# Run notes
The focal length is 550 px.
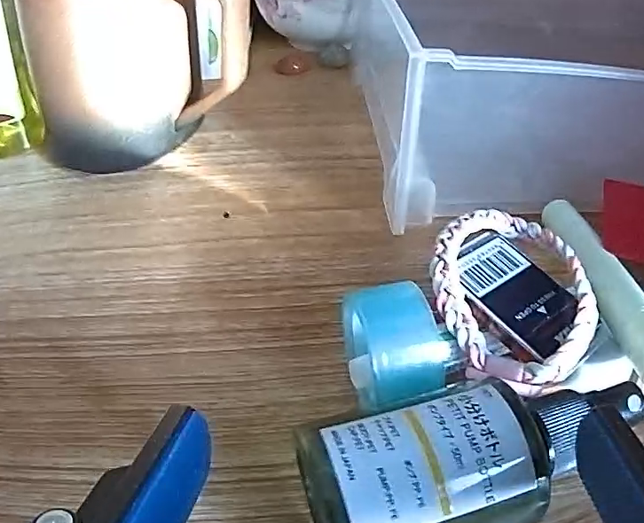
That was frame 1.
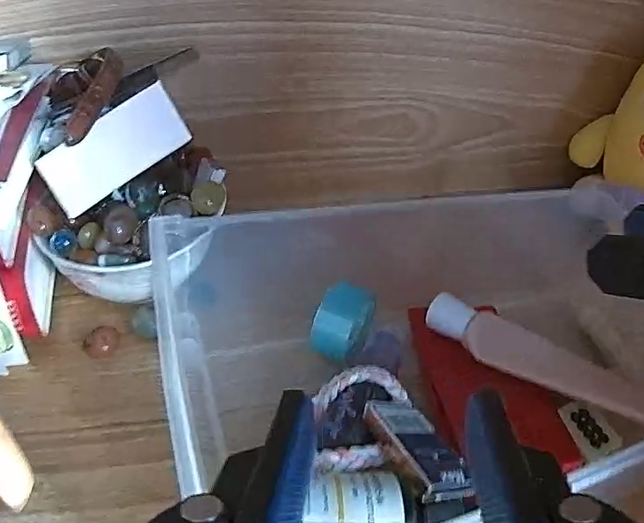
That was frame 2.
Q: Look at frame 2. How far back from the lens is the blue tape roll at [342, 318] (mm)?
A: Depth: 247mm.
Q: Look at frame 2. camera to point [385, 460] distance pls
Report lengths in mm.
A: Roughly 197mm.
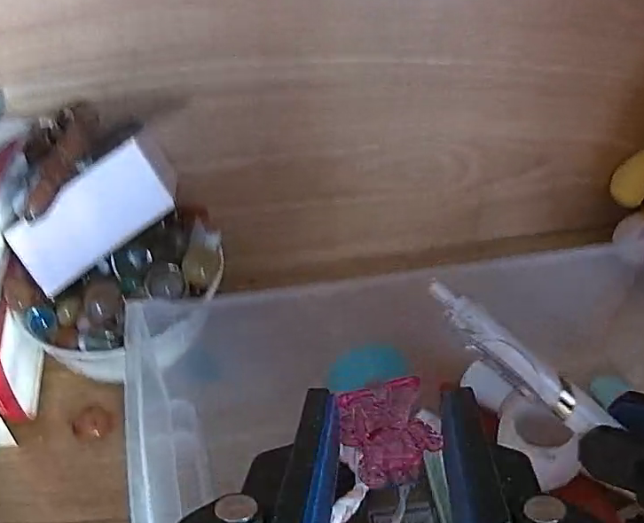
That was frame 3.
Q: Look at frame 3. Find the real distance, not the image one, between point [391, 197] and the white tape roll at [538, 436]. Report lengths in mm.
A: approx 176mm
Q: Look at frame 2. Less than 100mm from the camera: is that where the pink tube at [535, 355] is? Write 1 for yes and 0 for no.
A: 0
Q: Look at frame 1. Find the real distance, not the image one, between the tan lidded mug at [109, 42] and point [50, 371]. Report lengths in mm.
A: Straight line: 132mm.
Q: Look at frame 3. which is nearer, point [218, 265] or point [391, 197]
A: Should be point [218, 265].
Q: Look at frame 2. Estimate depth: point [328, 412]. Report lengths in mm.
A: It's about 220mm away.
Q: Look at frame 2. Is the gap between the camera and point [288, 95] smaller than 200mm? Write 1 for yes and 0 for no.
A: 0
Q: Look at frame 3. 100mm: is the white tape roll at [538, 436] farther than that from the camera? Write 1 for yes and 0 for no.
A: 1
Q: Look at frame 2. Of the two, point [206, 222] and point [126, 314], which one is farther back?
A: Farther: point [126, 314]
